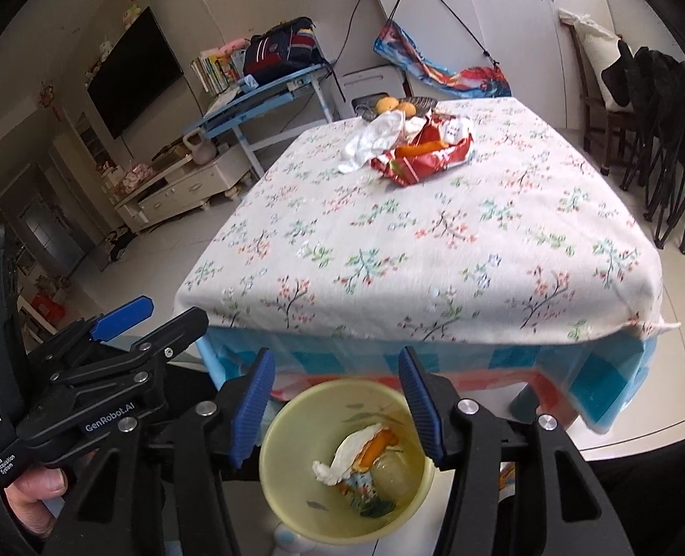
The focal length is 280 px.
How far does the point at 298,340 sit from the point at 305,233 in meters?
0.113

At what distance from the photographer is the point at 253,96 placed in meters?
1.016

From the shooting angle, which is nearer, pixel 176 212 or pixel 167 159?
pixel 167 159

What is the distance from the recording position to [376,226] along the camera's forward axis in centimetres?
25.6

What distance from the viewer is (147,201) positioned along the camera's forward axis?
188.4 centimetres

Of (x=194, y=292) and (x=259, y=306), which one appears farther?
(x=194, y=292)

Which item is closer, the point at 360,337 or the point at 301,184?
the point at 360,337

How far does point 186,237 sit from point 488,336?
1854 millimetres

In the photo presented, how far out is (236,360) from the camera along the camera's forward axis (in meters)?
0.358

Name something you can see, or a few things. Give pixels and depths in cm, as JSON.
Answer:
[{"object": "red wrapper", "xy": [423, 164], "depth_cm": 27.2}, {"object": "pale yellow bin", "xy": [301, 435], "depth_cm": 37.3}]

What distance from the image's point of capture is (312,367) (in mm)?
335

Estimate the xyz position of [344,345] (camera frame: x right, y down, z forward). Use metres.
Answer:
(0.002, 0.065, 0.268)

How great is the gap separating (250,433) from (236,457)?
1.4cm

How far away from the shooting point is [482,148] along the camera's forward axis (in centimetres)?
30.2

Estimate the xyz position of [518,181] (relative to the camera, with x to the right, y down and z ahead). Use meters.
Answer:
(0.179, -0.099, 0.230)

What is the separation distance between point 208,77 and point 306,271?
1.712m

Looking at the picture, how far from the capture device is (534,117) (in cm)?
32.8

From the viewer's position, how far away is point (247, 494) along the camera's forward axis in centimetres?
46.8
